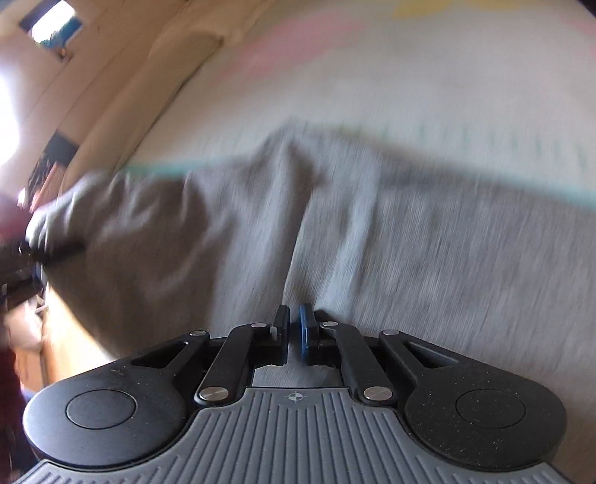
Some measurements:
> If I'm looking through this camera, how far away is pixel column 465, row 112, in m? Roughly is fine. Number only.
0.19
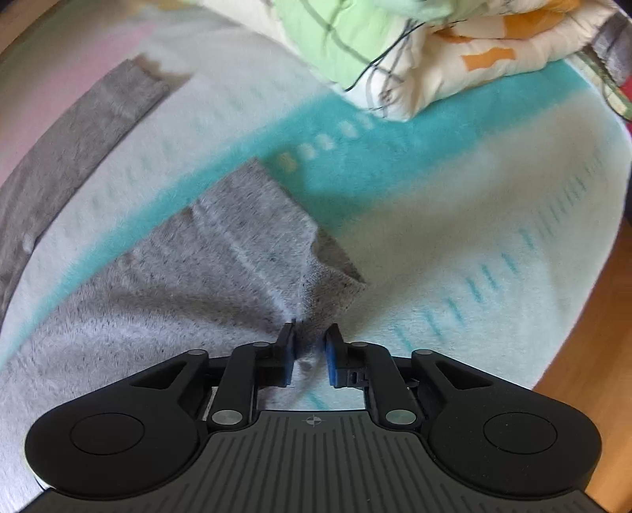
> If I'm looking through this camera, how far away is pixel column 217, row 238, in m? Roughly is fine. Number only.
0.17
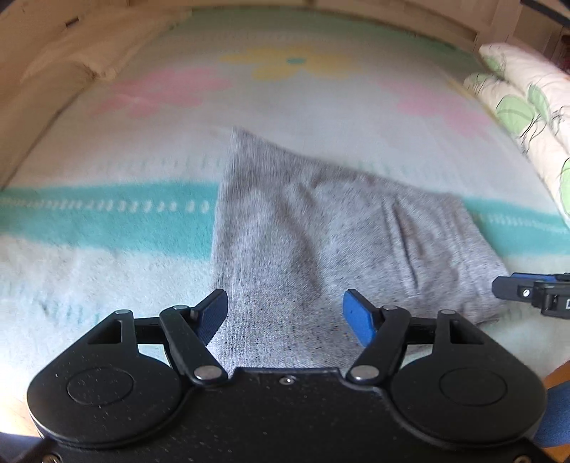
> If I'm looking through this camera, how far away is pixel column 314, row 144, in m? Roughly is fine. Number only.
0.38
